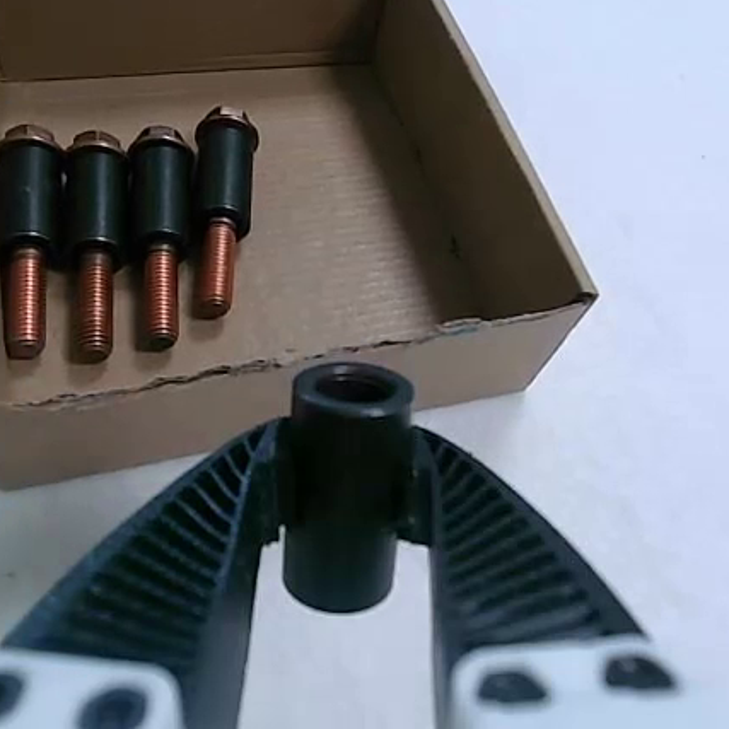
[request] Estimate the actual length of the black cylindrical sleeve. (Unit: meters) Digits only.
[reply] 0.042
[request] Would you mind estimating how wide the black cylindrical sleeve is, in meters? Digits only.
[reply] 0.019
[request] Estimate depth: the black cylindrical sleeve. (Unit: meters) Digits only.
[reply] 0.120
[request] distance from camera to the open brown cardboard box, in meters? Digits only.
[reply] 0.176
